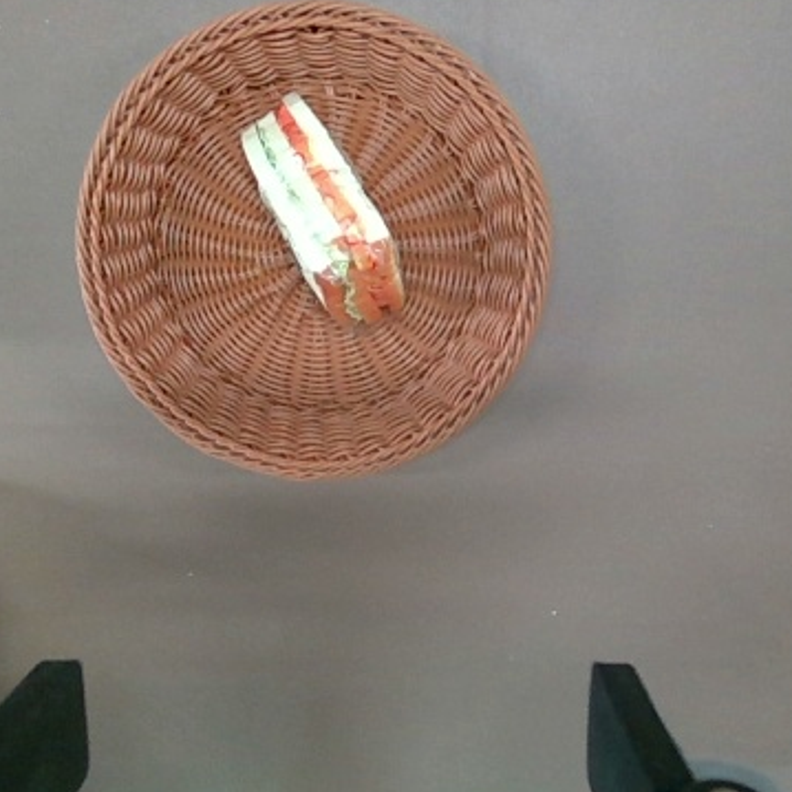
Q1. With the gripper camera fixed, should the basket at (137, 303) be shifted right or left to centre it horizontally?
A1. right

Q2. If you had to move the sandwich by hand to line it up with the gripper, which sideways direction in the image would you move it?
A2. right

